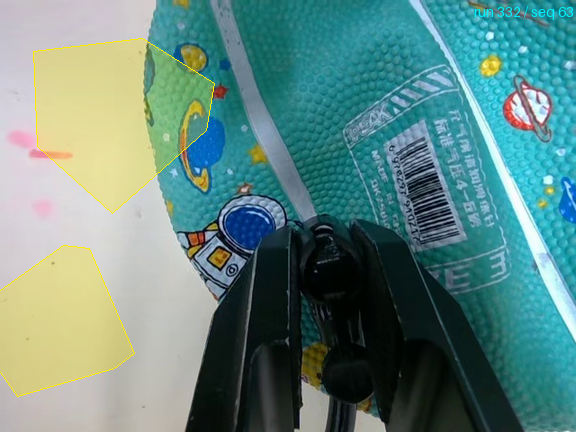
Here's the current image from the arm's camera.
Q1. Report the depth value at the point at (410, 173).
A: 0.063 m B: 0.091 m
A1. B

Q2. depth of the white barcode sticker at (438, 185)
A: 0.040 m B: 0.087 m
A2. B

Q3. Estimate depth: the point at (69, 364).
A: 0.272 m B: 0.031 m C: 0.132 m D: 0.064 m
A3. C

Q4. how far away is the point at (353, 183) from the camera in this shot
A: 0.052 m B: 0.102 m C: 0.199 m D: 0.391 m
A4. B

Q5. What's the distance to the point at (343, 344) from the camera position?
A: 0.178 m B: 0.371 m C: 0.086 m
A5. C

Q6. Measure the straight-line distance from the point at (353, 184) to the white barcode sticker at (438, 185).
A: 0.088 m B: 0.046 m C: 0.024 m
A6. C

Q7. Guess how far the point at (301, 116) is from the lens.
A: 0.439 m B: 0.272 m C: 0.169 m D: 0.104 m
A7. D

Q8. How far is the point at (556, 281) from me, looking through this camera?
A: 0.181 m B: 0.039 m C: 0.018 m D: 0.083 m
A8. D

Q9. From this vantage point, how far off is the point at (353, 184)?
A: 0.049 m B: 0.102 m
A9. B

